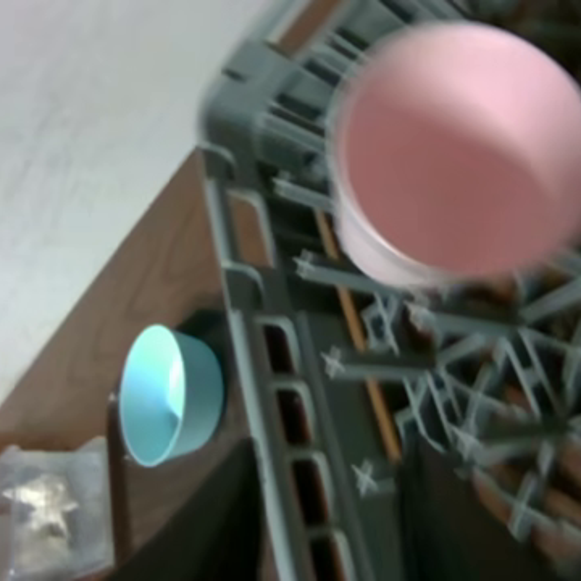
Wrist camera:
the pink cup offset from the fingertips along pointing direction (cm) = 9.3
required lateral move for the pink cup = right
